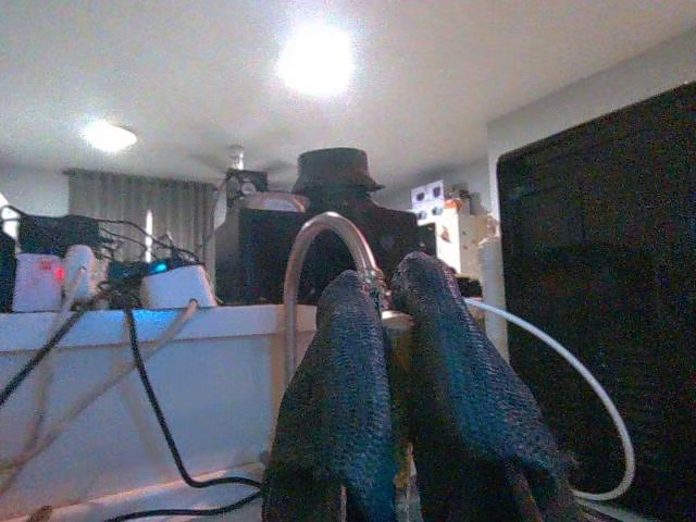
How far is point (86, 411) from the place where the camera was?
1.473 feet

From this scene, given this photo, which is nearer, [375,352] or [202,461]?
[375,352]

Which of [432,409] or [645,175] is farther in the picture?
[645,175]

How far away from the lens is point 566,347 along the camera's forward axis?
52.5cm

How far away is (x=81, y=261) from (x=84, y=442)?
18.4 centimetres

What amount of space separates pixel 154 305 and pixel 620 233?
50.3 centimetres

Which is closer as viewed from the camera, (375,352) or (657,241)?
(375,352)

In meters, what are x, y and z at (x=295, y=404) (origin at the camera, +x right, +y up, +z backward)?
(-0.008, -0.021, -0.066)

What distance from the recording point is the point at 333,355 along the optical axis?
6.8 centimetres

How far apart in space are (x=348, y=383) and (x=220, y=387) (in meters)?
0.50

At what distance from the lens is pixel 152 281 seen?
461mm

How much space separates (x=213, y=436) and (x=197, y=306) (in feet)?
0.51

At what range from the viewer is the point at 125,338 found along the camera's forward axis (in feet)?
1.50

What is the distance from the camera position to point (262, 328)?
1.758 feet

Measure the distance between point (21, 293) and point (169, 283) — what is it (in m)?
0.15

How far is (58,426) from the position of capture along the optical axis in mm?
435

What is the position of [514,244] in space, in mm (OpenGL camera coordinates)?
(222, 30, -586)

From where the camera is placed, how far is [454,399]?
6.2cm

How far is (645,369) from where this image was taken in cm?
45.2

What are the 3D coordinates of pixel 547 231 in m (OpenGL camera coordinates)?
(0.247, 0.045, -0.544)

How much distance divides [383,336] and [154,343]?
46.2 centimetres
